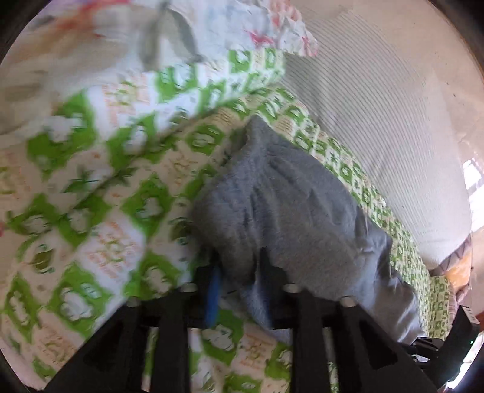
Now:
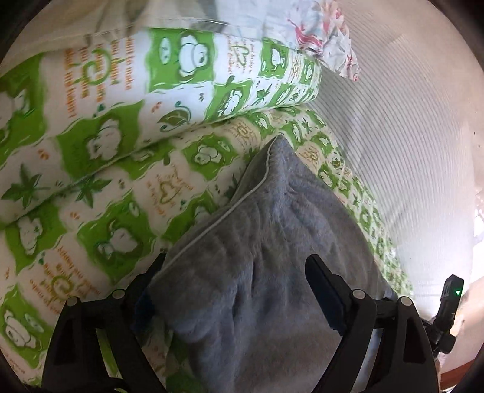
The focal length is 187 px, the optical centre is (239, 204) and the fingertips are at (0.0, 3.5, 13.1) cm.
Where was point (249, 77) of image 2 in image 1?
[223, 76]
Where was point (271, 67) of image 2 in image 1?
[238, 65]
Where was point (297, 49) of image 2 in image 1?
[255, 48]
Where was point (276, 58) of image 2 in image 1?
[241, 56]
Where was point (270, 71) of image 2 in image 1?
[238, 68]
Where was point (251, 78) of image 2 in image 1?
[224, 77]
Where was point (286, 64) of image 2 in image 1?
[250, 58]
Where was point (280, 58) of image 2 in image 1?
[244, 55]
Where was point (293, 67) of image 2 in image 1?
[256, 58]
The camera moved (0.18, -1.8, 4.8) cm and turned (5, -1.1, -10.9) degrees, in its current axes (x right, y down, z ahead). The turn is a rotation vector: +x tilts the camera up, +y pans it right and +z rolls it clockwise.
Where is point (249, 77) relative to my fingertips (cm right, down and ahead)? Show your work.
In image 1: (223, 76)
Lens distortion: too large to triangulate
Estimated depth ≈ 11.5 cm
Right of the camera ≈ 0.7 cm
Down from the camera ≈ -9.4 cm
From the fingertips = (right, down, depth) − fingertips = (0.7, -9.4, 11.5) − (0.0, 3.5, 13.1) = (0.7, -12.9, -1.6) cm
Would the fingertips close on that exact spot? no
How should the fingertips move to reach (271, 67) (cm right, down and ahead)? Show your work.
In image 1: (238, 65)
Lens distortion: too large to triangulate
Estimated depth ≈ 12.4 cm
Right of the camera ≈ 2.6 cm
Down from the camera ≈ -11.4 cm
From the fingertips = (right, down, depth) − fingertips = (2.6, -11.4, 12.4) − (0.0, 3.5, 13.1) = (2.6, -14.9, -0.7) cm
Would the fingertips close on that exact spot? no
